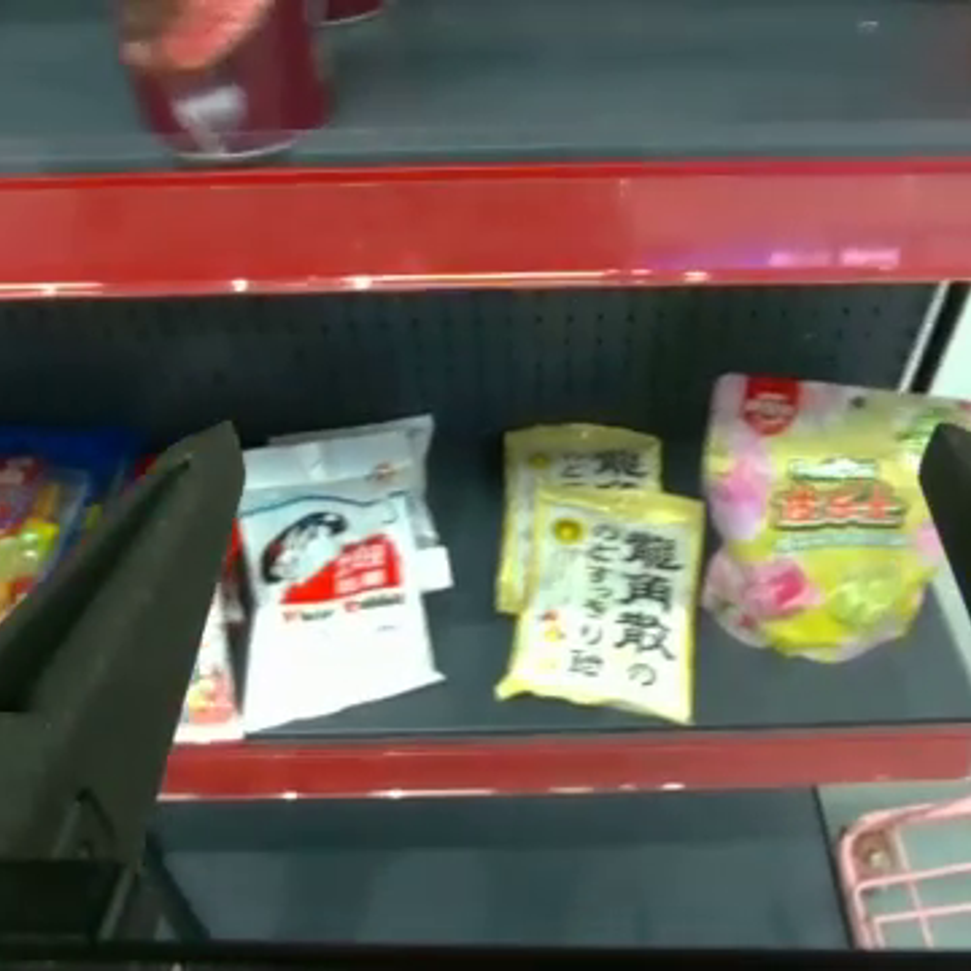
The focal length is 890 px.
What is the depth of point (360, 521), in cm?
67.0
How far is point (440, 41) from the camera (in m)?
0.36
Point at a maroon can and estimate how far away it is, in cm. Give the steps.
Location: (222, 57)
Endpoints: (133, 80), (322, 80)
Span in the image = 322 - 133 = 189 px
Actual span ≈ 5.9 cm
Distance from the camera = focal length · actual span / span in the image = 890 · 5.9 / 189 = 27.8 cm
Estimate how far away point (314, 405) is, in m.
0.77
